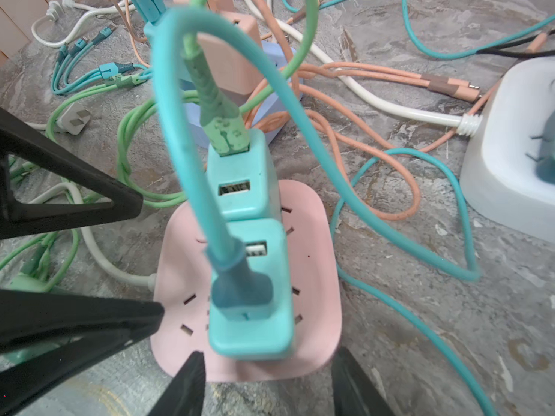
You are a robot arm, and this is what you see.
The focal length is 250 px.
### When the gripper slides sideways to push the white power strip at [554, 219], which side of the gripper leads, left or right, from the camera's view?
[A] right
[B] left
[A]

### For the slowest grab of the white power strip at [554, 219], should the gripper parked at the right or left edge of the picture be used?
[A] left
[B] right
[A]

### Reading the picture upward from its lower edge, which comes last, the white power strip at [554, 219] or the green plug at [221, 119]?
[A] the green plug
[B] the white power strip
[A]

